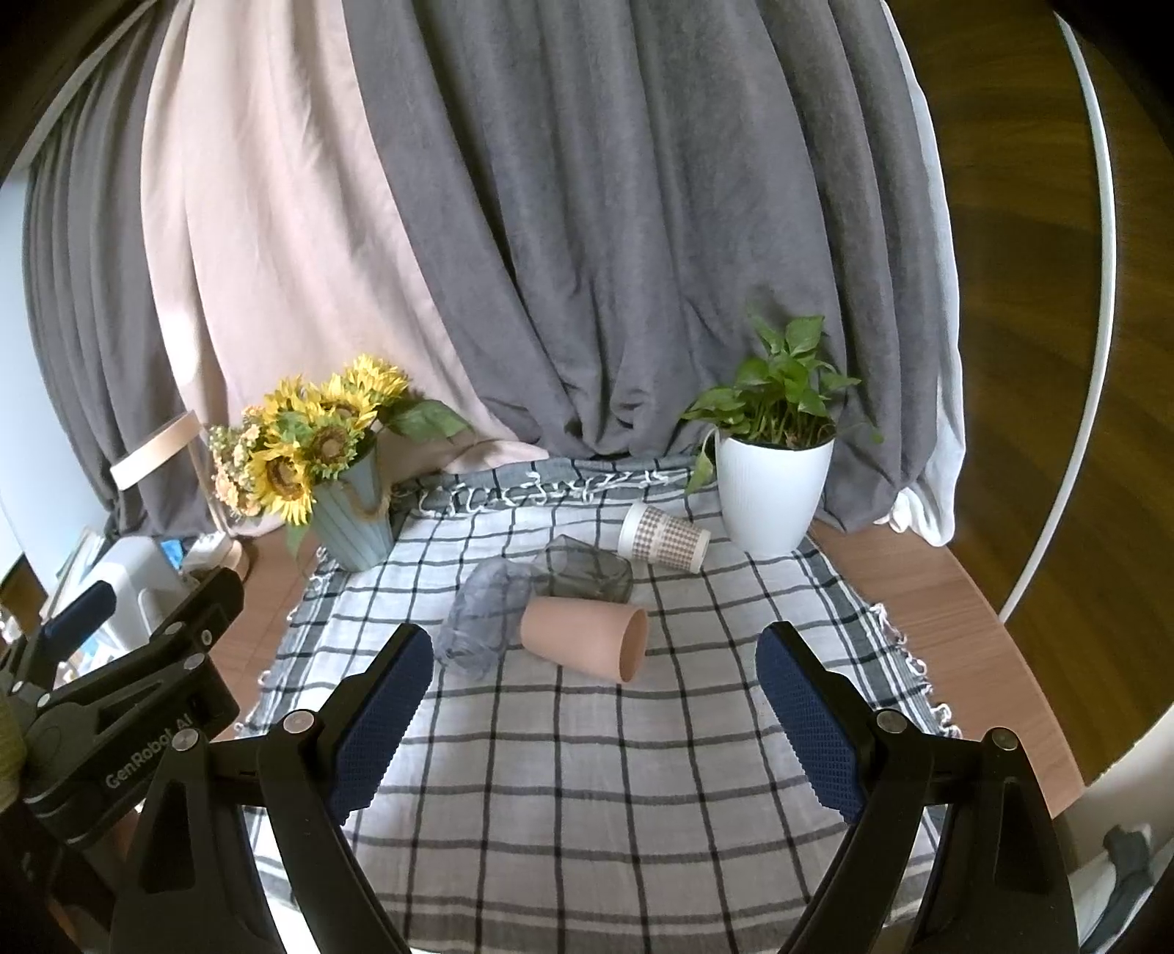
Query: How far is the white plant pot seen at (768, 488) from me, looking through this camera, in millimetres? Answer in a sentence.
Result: Measured from the camera, the white plant pot seen at (768, 488) is 461 millimetres away.
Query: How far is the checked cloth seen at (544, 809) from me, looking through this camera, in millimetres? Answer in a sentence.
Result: Measured from the camera, the checked cloth seen at (544, 809) is 304 millimetres away.
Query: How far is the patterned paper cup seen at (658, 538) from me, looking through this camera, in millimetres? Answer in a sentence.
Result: Measured from the camera, the patterned paper cup seen at (658, 538) is 500 millimetres away.
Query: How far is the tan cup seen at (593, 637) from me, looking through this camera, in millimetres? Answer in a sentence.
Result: Measured from the camera, the tan cup seen at (593, 637) is 384 millimetres away.
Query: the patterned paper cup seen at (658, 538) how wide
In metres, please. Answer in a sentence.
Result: For the patterned paper cup seen at (658, 538), the width is 0.056 metres.
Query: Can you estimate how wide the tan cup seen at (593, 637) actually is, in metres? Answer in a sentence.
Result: The physical width of the tan cup seen at (593, 637) comes out to 0.066 metres.
